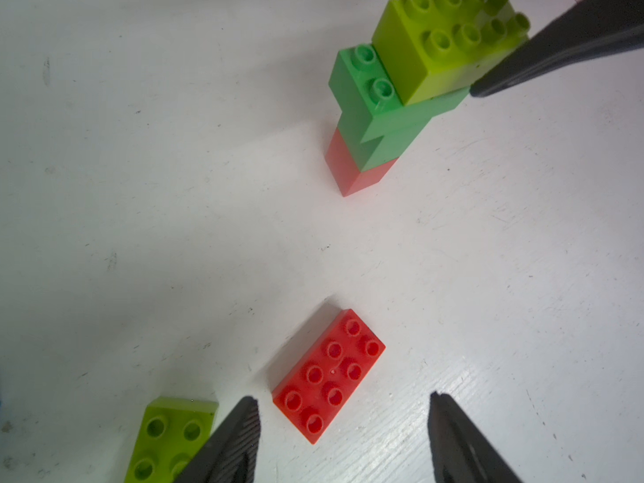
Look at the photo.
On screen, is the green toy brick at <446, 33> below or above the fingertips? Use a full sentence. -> The green toy brick at <446, 33> appears above the fingertips in the picture.
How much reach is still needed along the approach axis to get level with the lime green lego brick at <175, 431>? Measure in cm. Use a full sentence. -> In the pointing direction, the distance still to close between the jaws and the lime green lego brick at <175, 431> is 2.6 centimeters.
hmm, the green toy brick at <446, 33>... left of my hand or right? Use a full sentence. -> In this image, the green toy brick at <446, 33> sits on the gripper's right.
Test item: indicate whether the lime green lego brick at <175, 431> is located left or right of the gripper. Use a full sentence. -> Relative to the end effector, the lime green lego brick at <175, 431> falls on the left.
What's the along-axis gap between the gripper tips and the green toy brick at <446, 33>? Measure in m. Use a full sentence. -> Along where the gripper points, the separation between its tips and the green toy brick at <446, 33> is 0.068 meters.
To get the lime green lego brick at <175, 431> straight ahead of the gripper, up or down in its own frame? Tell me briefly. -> Move the gripper down.
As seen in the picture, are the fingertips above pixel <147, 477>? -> Yes.
